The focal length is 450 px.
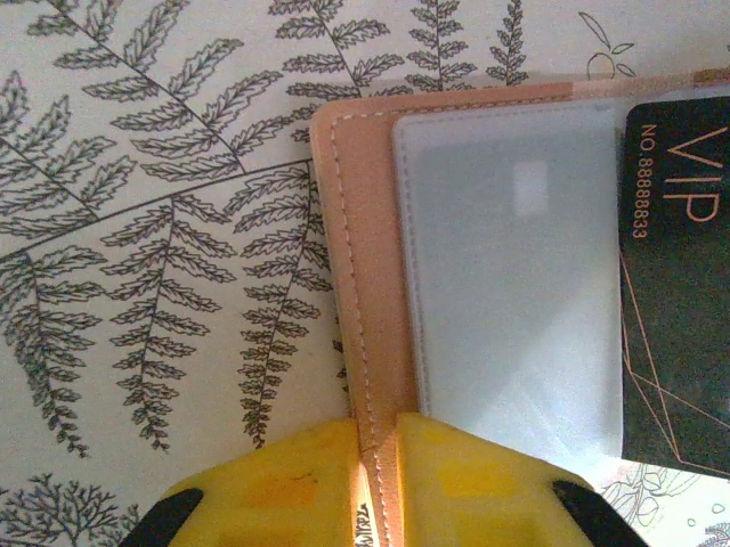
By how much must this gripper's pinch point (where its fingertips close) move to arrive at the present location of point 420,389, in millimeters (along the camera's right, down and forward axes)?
(9, -10, 1)

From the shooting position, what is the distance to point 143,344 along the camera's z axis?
7.7cm

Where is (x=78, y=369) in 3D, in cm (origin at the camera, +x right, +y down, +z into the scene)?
(-4.9, 1.6, 7.4)

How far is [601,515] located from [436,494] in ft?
0.069

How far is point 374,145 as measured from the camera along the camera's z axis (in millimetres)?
84

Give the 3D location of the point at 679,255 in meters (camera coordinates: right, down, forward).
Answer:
(0.071, -0.004, 0.100)

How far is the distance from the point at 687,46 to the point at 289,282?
0.385 feet

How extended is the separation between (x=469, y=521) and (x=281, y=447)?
3.4cm

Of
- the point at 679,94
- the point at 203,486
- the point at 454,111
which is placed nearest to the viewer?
the point at 203,486

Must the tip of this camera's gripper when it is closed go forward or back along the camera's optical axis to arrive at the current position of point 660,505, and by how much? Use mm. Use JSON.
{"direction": "forward", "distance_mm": 43}

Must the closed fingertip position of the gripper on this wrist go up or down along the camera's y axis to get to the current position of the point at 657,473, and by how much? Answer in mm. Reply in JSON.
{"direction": "down", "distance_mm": 26}

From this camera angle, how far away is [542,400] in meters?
0.106

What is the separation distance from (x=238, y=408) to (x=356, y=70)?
6.8 centimetres

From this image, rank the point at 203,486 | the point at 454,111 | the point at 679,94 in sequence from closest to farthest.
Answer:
the point at 203,486, the point at 454,111, the point at 679,94

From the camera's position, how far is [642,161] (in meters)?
0.099

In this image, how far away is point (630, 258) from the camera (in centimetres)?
10.6

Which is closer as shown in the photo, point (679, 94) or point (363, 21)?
point (363, 21)

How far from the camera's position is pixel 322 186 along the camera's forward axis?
0.271 ft

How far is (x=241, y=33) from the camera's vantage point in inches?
2.96

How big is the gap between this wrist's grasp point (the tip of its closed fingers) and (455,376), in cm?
2.1

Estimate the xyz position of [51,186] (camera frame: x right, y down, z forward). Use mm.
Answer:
(-50, -14, 69)

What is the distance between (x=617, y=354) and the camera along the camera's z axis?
0.112 metres

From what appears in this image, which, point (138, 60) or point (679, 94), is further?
point (679, 94)

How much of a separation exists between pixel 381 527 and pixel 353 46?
0.101 m

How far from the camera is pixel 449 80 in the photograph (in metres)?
0.090

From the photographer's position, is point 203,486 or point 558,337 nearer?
point 203,486

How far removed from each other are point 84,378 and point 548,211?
0.096m
